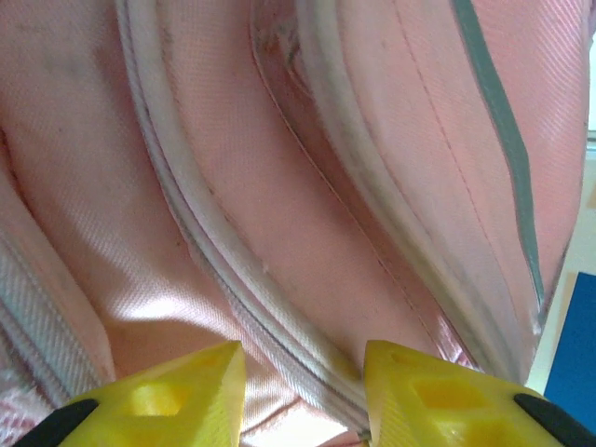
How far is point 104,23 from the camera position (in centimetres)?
7.7

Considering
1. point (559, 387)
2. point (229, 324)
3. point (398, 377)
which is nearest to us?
point (398, 377)

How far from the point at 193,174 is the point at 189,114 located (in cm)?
1.3

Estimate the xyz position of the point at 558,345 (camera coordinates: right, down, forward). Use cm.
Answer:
(44.2, 20.8, 61.7)

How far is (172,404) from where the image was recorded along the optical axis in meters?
0.073

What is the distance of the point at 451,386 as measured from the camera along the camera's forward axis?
0.233 ft

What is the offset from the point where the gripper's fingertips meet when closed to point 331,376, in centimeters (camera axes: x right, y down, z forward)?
(0.7, 0.6, 0.3)

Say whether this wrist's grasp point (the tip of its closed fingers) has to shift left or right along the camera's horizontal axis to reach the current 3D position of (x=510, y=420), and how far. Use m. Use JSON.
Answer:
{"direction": "right", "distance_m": 0.032}

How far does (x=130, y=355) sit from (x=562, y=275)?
75.1 centimetres

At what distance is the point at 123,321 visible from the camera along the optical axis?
0.292 feet

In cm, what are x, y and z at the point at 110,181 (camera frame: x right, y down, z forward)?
(-4.3, -1.0, 8.3)

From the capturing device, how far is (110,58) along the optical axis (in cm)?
7.9

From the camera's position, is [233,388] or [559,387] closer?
[233,388]

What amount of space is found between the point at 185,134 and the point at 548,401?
0.087 m

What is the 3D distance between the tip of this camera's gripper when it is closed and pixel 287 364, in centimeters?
0.6

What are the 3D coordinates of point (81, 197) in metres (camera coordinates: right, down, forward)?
(-0.048, -0.006, 0.081)

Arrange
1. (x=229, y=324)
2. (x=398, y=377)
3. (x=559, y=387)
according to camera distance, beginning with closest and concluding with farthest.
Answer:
(x=398, y=377) → (x=229, y=324) → (x=559, y=387)

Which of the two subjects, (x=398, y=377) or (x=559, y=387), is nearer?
(x=398, y=377)

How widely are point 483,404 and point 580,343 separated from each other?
71.4 centimetres

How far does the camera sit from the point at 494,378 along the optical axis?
0.229ft

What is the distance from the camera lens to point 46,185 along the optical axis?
0.259ft

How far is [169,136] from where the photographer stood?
3.16 inches

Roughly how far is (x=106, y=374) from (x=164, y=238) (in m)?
0.032

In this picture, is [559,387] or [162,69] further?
[559,387]

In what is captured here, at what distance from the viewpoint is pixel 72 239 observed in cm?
8.2

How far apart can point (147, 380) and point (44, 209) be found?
0.044 m

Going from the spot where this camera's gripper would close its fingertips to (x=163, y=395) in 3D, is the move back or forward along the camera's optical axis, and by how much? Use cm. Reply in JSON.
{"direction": "back", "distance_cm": 2.1}
